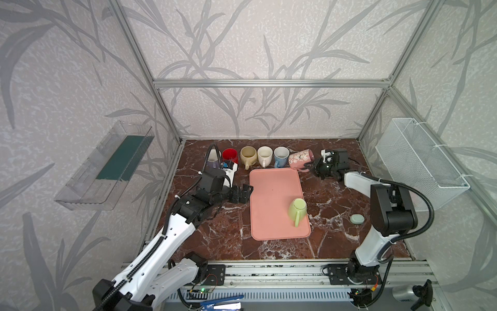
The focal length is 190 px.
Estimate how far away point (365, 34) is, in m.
0.825
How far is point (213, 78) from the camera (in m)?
0.964
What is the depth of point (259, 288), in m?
0.727
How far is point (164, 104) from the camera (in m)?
1.050
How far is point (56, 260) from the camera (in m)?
0.535
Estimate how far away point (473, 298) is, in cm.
61.7
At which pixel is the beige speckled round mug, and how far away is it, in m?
(247, 154), 1.106 m
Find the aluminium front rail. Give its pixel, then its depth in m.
(283, 280), 0.744 m
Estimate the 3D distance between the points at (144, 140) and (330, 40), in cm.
88.2
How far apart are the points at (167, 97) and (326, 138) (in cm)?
99.6
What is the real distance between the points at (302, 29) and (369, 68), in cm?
39.0
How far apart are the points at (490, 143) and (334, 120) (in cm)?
68.1
